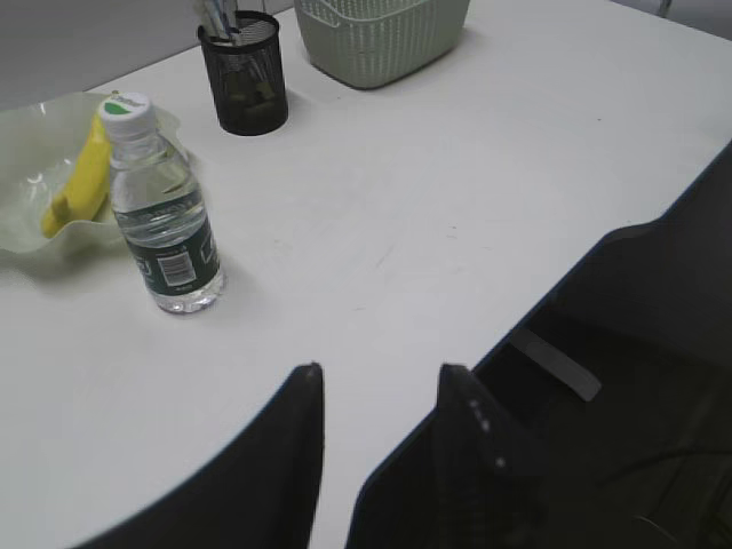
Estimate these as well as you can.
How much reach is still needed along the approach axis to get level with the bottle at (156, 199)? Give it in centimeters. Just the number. 25.0
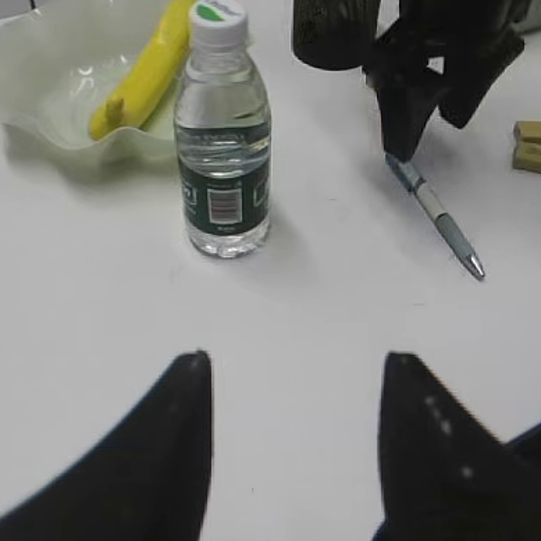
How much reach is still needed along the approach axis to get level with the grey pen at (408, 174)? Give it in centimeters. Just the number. 38.5
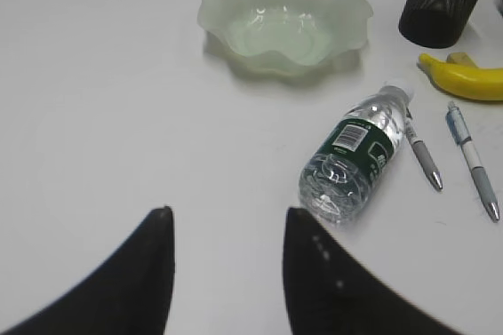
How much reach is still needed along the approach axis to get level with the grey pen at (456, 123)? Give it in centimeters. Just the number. 33.5
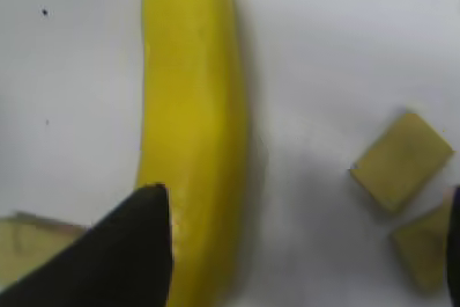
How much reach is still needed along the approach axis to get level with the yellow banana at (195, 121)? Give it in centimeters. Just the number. 6.1
